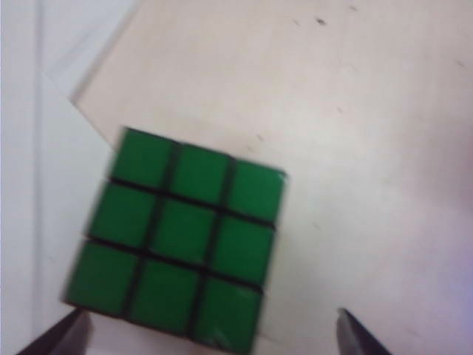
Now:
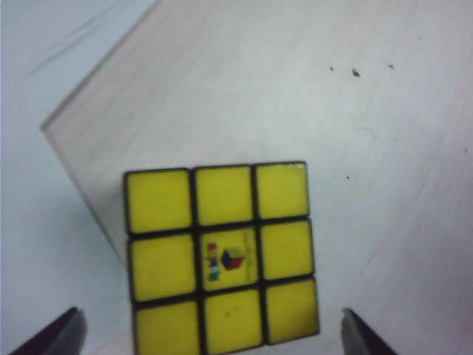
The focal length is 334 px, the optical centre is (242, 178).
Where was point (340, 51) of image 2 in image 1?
[301, 7]
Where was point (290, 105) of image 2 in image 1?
[265, 56]
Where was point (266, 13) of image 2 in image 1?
out of view
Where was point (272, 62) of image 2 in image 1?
[241, 27]
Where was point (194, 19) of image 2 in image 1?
[170, 10]
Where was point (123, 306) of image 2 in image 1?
hidden
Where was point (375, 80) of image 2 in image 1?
[341, 22]
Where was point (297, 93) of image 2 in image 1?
[269, 46]
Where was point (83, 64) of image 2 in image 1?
[89, 58]
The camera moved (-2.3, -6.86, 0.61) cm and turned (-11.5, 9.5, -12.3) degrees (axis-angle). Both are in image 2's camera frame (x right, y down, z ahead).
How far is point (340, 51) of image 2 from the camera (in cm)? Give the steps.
Same point in image 1: (301, 7)
Lens distortion: small
With the camera's turn undone = (301, 7) rotated by (11.5, -9.5, 12.3) degrees = (295, -69)
Shift in y = -69 − 51 = -120 px
Pixels from centre = -69 − 178 = -247 px
Depth = (focal length × move down − pixels from centre × move ahead) / shift = (334 × (-6.86) − (-247) × 0.61) / (-120) = (-2291.24 − (-150.67)) / (-120) = -2140.57 / (-120) = 17.8 cm
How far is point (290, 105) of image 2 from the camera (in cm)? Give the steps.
Same point in image 1: (265, 56)
Lens distortion: small
With the camera's turn undone = (265, 56) rotated by (11.5, -9.5, 12.3) degrees = (245, -23)
Shift in y = -23 − 105 = -128 px
Pixels from centre = -23 − 178 = -201 px
Depth = (focal length × move down − pixels from centre × move ahead) / shift = (334 × (-6.86) − (-201) × 0.61) / (-128) = (-2291.24 − (-122.61)) / (-128) = -2168.63 / (-128) = 16.9 cm
